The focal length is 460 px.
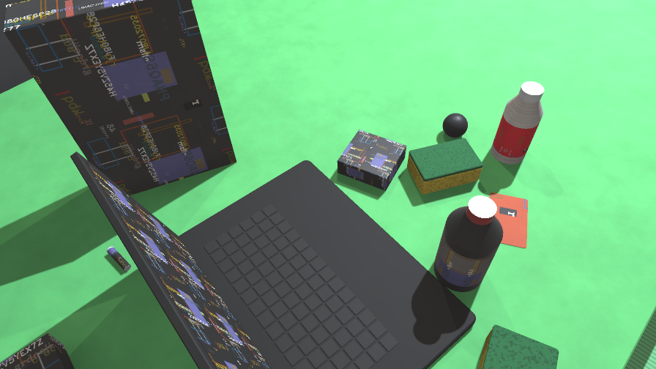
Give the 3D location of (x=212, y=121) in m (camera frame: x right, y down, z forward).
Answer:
(-0.166, -0.090, 0.657)

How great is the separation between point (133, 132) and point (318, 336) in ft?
1.20

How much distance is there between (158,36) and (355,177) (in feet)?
1.09

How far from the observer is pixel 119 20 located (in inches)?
19.96

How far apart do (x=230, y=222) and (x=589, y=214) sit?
0.51m

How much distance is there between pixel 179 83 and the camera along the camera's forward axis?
1.941 feet

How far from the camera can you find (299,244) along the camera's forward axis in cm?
61.6

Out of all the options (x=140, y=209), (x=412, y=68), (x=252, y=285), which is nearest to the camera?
(x=140, y=209)

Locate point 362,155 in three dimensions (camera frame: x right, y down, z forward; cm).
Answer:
(5.3, -4.4, 69.4)

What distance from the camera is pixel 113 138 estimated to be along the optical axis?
2.009 ft

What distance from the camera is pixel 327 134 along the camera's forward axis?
76.8 centimetres

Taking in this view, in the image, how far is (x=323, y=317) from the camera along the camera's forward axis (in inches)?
21.67

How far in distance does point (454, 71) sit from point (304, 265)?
49.6cm

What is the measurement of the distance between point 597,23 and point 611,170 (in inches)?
16.55

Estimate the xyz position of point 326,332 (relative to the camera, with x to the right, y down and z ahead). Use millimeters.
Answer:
(-1, 175, 540)

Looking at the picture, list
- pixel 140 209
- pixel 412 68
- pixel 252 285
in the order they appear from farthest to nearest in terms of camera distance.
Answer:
pixel 412 68 > pixel 252 285 > pixel 140 209

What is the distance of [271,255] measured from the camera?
607 millimetres

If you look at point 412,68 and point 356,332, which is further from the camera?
point 412,68

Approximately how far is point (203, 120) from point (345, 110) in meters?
0.26

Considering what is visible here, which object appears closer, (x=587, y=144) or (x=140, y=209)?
(x=140, y=209)

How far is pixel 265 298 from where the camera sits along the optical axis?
569 mm

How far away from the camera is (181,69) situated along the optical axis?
0.58m
